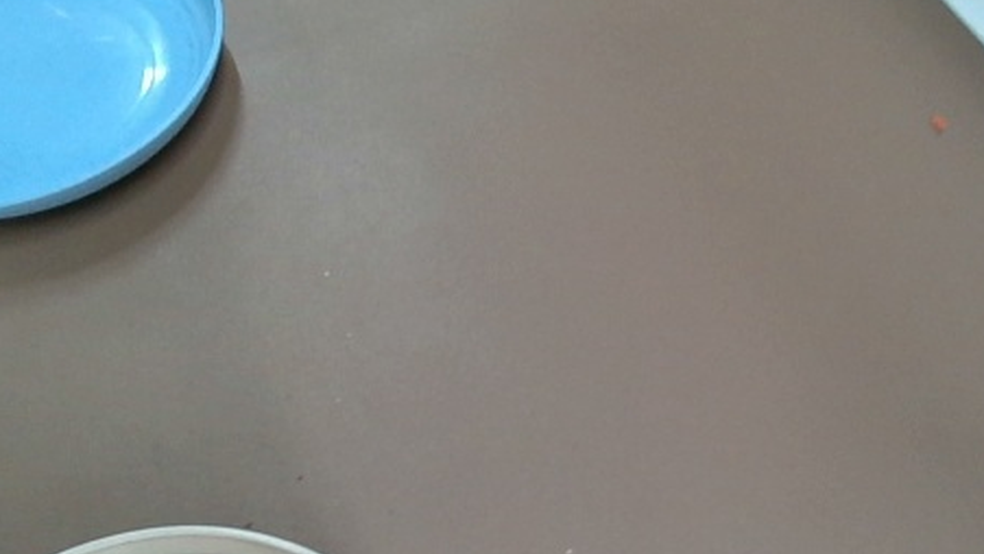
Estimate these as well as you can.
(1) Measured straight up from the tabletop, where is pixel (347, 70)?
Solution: Around 0.0 cm.
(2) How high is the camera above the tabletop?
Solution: Around 30.9 cm.
